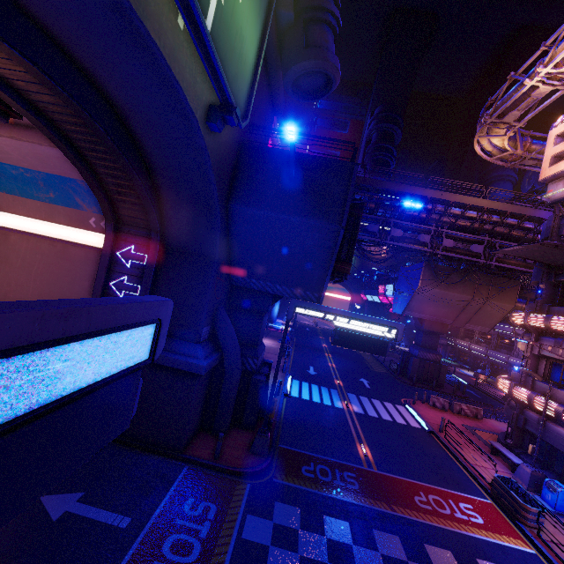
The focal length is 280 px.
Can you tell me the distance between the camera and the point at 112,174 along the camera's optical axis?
10500 mm

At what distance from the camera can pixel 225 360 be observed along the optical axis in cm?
1362

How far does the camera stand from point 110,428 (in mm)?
3203

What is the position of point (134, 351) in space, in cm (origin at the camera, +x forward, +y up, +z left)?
(345, -85, 181)

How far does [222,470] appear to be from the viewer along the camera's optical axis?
1148 centimetres

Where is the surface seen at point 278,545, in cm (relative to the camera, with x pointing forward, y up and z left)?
(881, -825, 12)

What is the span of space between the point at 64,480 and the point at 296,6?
1993 centimetres

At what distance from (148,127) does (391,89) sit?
75000mm

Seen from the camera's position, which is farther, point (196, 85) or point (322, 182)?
point (322, 182)

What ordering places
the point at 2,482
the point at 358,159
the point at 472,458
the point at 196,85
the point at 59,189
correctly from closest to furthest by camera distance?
1. the point at 2,482
2. the point at 196,85
3. the point at 59,189
4. the point at 472,458
5. the point at 358,159

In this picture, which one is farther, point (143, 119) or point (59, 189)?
point (59, 189)

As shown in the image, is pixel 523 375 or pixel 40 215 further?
pixel 523 375

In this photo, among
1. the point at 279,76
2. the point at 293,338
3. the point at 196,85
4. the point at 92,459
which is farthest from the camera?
the point at 293,338

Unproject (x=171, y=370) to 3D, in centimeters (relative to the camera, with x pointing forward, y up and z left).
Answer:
(1190, -374, 467)

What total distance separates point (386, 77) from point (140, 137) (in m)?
74.7

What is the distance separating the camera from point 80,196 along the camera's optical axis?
1225 centimetres

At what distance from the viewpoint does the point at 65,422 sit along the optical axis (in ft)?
8.18

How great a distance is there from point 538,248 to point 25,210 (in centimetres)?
2558

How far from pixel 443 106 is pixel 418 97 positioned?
7.28 meters

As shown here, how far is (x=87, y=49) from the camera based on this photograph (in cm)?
623

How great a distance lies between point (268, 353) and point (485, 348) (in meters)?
39.9

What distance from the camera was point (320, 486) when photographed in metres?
11.9

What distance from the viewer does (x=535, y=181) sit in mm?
48000
